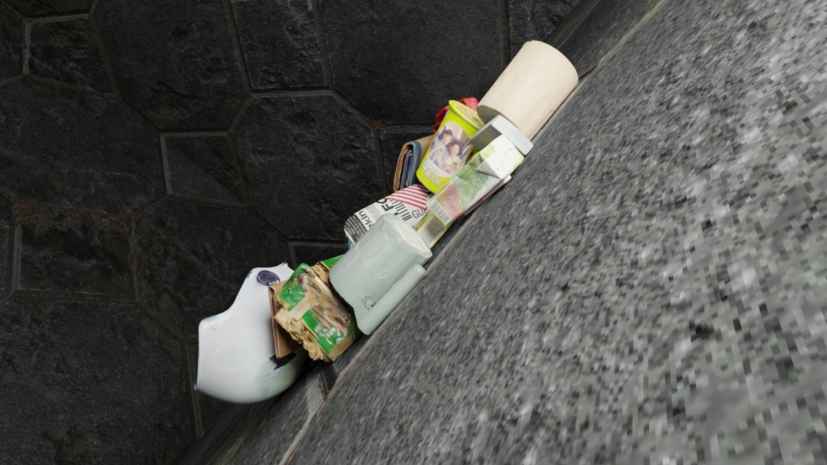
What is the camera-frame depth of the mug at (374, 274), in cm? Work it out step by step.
Edge pixels: (417, 232), (347, 304)
True size across the view ≈ 12.0 cm
Size in the image = √((417 - 347)² + (304 - 232)²) = 100 px
Focal length ≈ 590 px
Distance from the camera = focal length × true size / size in the image = 590 × 12.0 / 100 = 70.8 cm
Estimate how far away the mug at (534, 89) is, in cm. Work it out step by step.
Edge pixels: (547, 43), (485, 123)
True size across the view ≈ 12.9 cm
Size in the image = √((547 - 485)² + (123 - 43)²) = 101 px
Distance from the camera = focal length × true size / size in the image = 590 × 12.9 / 101 = 75.4 cm
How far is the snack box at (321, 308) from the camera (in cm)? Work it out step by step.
Edge pixels: (304, 263), (327, 362)
True size across the view ≈ 13.7 cm
Size in the image = √((327 - 304)² + (362 - 263)²) = 102 px
Distance from the camera = focal length × true size / size in the image = 590 × 13.7 / 102 = 79.2 cm
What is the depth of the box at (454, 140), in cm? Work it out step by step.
Edge pixels: (469, 107), (430, 190)
True size across the view ≈ 16.4 cm
Size in the image = √((469 - 430)² + (190 - 107)²) = 92 px
Distance from the camera = focal length × true size / size in the image = 590 × 16.4 / 92 = 105.2 cm
